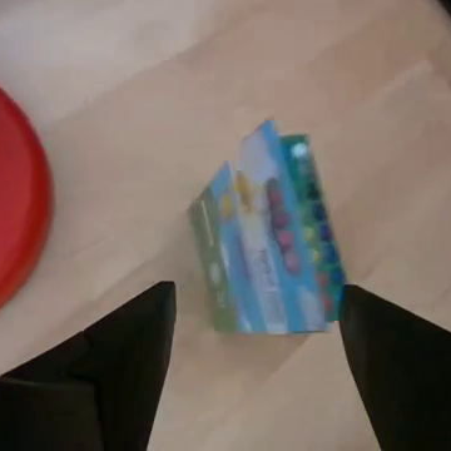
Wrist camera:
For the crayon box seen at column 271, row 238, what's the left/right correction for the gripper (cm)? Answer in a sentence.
Relative to the jaws, the side-to-side position of the crayon box seen at column 271, row 238 is 0.9 cm to the right.

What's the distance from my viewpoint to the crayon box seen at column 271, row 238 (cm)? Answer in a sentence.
From the viewpoint of this photo, the crayon box seen at column 271, row 238 is 14.5 cm away.

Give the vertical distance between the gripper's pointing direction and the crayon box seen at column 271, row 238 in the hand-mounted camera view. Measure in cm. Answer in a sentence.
In the eye-in-hand camera, the up/down gap between the gripper's aim and the crayon box seen at column 271, row 238 is 0.3 cm up.

